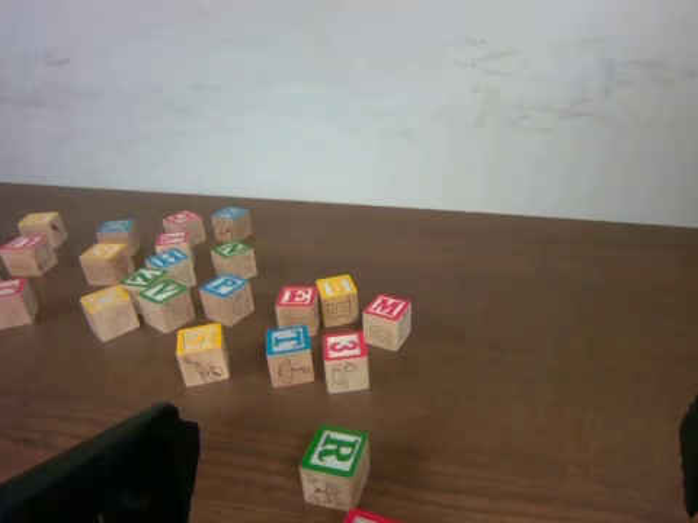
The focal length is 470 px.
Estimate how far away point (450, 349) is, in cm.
38.5
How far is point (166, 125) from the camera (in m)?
0.621
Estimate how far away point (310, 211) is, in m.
0.625
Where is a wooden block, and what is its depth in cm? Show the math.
Location: (109, 313)
Opposite edges: (101, 290), (120, 335)
Span in the image = sqrt((120 - 101)**2 + (335 - 290)**2) = 49 px
Physical span ~ 4.0 cm
Distance from the camera = focal length * physical span / span in the image = 470 * 4.0 / 49 = 38.4 cm
